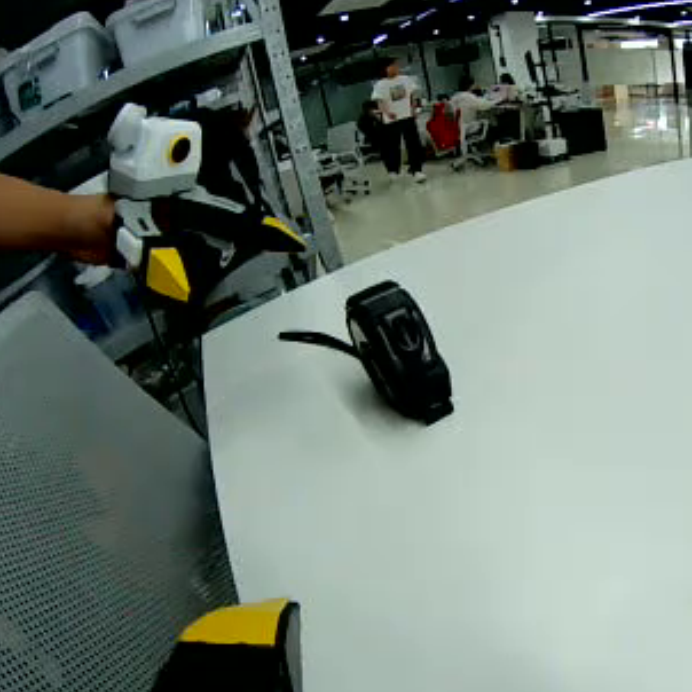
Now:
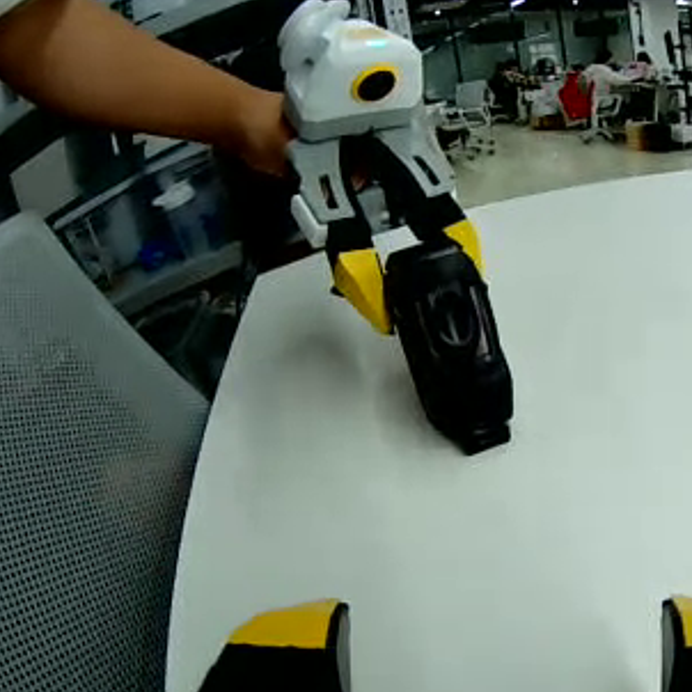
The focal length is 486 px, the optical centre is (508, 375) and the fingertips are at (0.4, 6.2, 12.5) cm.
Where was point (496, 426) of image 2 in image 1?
[444, 401]
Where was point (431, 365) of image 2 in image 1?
[390, 367]
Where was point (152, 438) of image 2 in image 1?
[170, 472]
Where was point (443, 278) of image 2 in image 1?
[393, 307]
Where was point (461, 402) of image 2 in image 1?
[414, 390]
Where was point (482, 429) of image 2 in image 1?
[435, 404]
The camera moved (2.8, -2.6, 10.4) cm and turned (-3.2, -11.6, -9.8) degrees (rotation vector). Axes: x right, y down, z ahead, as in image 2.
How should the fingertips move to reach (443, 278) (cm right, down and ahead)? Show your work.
Same point in image 1: (393, 307)
Lens distortion: small
Corrected for the turn = (393, 307) rotated by (3.2, 11.6, 9.8) degrees = (508, 271)
Shift in x = 508 - 443 = 65 px
Pixels from centre = 508 - 508 = 0 px
Depth = (focal length · move right - pixels from centre · move ahead) / shift = (486 · 2.8 - 0 · 10.4) / 65 = (1360.8 - 0) / 65 = 1360.8 / 65 = 20.9 cm
Right of the camera ≈ -2.9 cm
Down from the camera ≈ -4.3 cm
Offset = (right, down, depth) - fingertips = (-2.9, -4.3, 20.9) - (0.4, 6.2, 12.5) = (-3.3, -10.5, 8.4) cm
Would closing now pinch that exact spot? no
